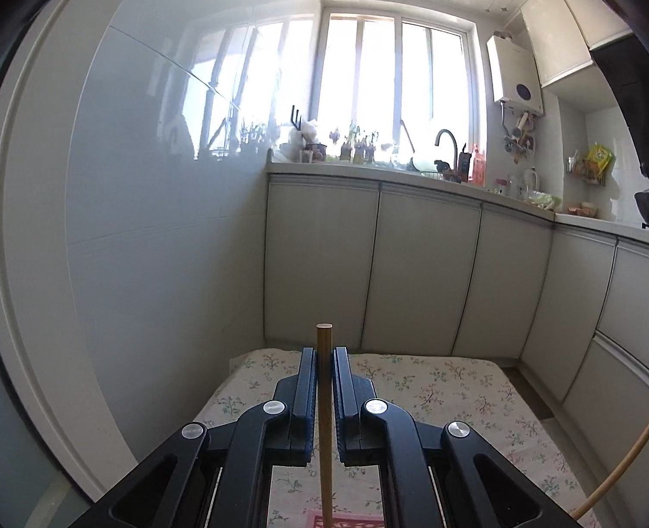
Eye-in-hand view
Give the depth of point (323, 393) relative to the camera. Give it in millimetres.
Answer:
113 mm
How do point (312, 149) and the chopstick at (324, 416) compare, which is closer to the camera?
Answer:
The chopstick at (324, 416)
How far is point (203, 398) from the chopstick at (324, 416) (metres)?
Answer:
0.602 m
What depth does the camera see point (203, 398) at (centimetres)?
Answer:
56.2 cm
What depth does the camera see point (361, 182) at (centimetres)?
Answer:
91.7 cm
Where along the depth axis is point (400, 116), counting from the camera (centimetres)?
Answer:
145.7 cm
